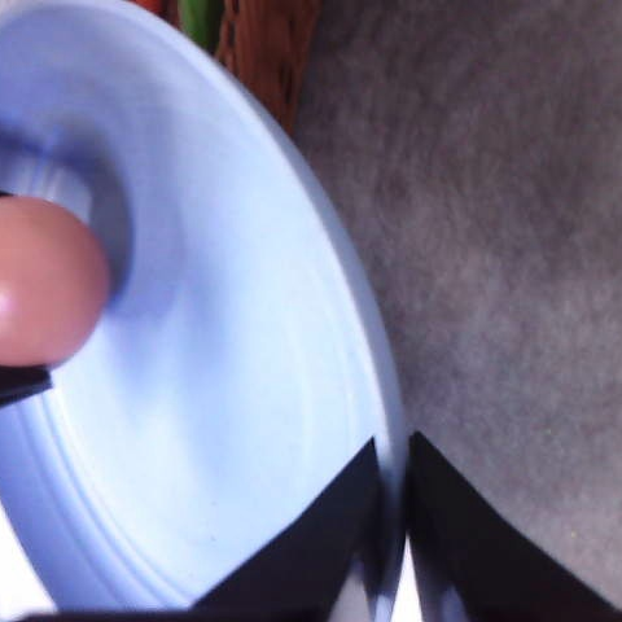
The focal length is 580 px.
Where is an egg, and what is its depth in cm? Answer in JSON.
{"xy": [29, 277], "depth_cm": 15.7}
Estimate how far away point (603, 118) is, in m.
0.19
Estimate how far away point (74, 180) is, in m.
0.18
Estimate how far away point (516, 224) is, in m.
0.21
